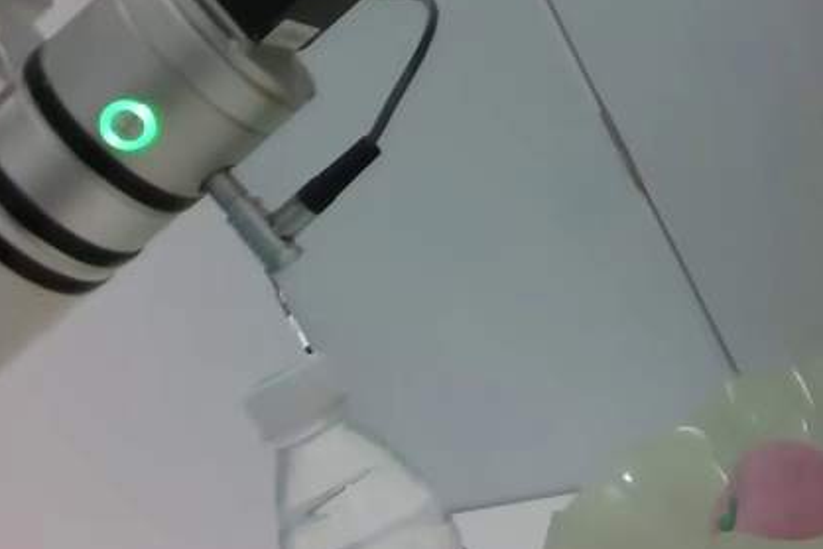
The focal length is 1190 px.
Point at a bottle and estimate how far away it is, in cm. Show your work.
Pixel: (371, 540)
Edge pixels: (279, 539), (416, 474)
Size in pixels = √((416 − 279)² + (539 − 474)²) = 152 px
Real size ≈ 5.0 cm
Depth = focal length × real size ÷ size in pixels = 1190 × 5.0 ÷ 152 = 39.1 cm
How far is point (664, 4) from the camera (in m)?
0.601
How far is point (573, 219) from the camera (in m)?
0.696
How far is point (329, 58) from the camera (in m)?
0.793
